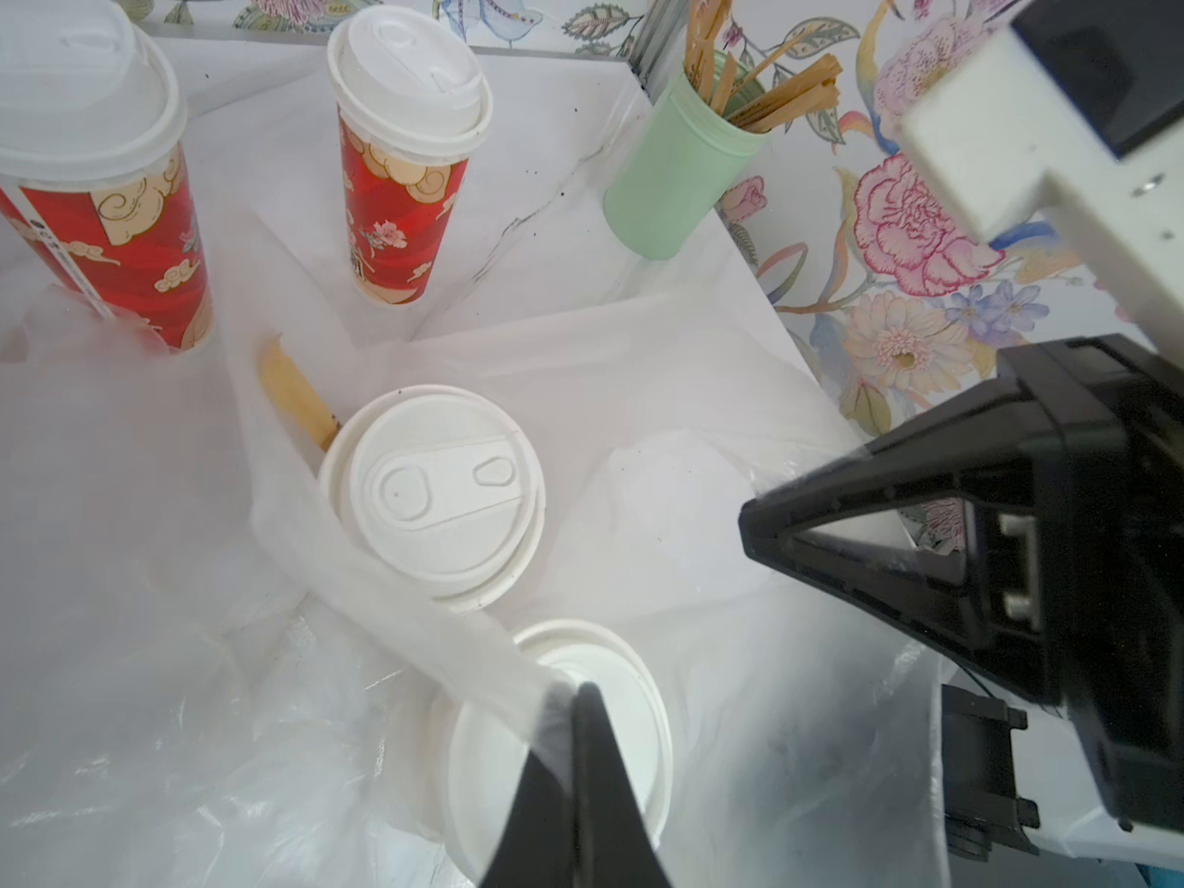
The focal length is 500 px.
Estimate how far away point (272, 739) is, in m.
0.282
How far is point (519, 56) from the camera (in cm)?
62.0
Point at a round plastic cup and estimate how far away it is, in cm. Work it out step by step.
Position in the image: (407, 75)
Edges: (342, 160), (481, 143)
Apparent span = √((481 − 342)² + (160 − 143)²) = 140 px
Actual span ≈ 7.9 cm
Depth = focal length × actual span ÷ apparent span = 500 × 7.9 ÷ 140 = 28.2 cm
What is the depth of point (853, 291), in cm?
60.4
